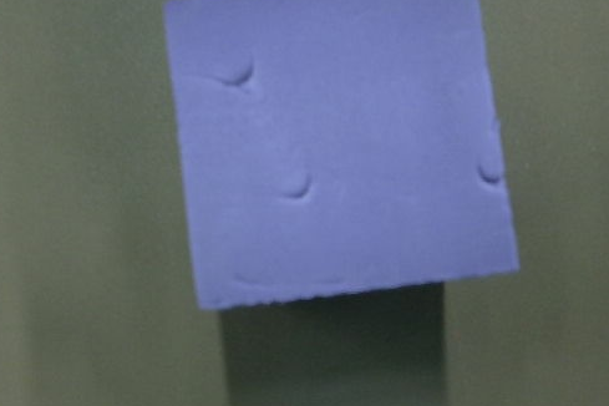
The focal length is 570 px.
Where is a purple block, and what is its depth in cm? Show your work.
Location: (339, 122)
Endpoints: (182, 155), (496, 117)
Apparent size = sqrt((496 - 182)^2 + (155 - 117)^2) = 316 px
True size: about 6.0 cm
Depth = focal length * true size / apparent size = 570 * 6.0 / 316 = 10.8 cm
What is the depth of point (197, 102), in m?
0.110
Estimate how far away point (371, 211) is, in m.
0.109
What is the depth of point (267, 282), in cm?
10.8
